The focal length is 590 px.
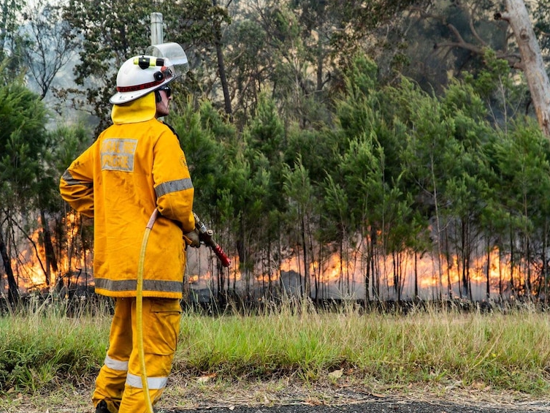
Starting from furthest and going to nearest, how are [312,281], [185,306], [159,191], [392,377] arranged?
[312,281] > [185,306] > [392,377] > [159,191]

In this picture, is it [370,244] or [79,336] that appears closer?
[79,336]

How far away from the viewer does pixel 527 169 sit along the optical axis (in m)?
8.18

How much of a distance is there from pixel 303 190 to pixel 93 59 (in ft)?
30.0

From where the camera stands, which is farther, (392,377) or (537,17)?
(537,17)

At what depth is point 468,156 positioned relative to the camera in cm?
898

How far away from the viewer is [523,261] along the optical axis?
879 centimetres

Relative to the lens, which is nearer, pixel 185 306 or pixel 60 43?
pixel 185 306

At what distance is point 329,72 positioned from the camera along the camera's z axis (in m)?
21.4

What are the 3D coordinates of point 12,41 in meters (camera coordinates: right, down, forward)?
(-8.44, -5.30, 18.70)

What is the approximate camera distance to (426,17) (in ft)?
55.7

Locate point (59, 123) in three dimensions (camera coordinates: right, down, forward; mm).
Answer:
(-3215, -1242, 8709)

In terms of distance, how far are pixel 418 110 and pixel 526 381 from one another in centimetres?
609

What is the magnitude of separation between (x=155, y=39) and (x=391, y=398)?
15.3 ft

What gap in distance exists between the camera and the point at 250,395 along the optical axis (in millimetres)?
3838

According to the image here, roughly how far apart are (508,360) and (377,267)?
13.9 ft

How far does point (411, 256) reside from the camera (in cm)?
874

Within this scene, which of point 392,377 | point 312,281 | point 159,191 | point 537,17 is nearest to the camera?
point 159,191

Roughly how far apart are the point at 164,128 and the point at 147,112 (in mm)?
157

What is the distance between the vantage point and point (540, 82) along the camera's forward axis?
1367cm

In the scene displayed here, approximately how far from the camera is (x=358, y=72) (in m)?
11.8

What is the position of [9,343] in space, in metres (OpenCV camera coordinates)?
(-1.90, 0.98, 4.15)

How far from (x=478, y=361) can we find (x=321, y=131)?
6.57 m
